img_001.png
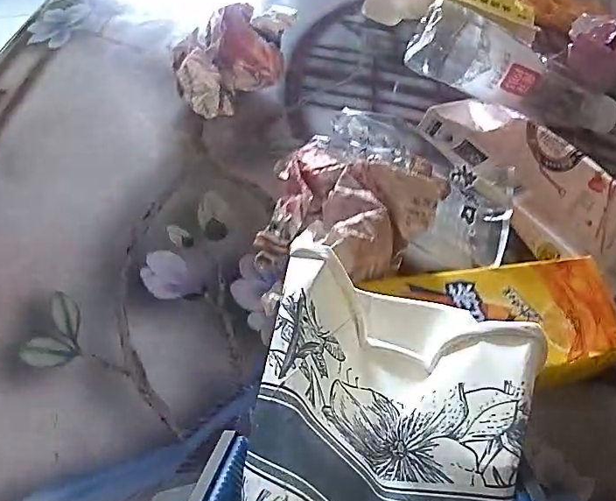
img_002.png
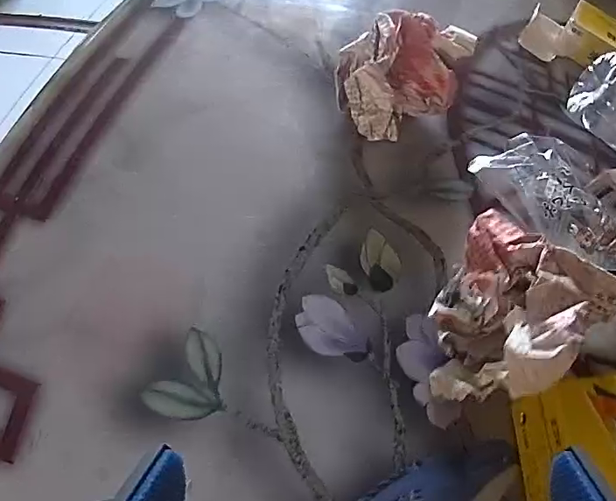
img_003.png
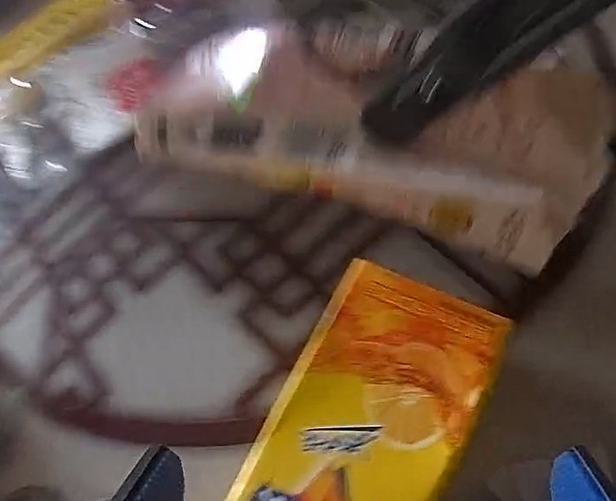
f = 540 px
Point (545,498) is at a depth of 0.17 m.
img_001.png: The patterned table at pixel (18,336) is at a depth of 0.23 m.
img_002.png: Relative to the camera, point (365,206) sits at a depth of 0.27 m.
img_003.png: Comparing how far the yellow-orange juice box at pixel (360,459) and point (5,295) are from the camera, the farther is point (5,295).
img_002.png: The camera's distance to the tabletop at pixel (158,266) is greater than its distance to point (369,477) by 0.04 m.
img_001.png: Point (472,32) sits 0.34 m from the camera.
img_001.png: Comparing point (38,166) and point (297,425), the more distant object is point (38,166).
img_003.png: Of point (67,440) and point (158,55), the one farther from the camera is point (158,55).
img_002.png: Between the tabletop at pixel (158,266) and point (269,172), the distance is 0.08 m.
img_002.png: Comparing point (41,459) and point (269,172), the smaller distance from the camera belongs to point (41,459).
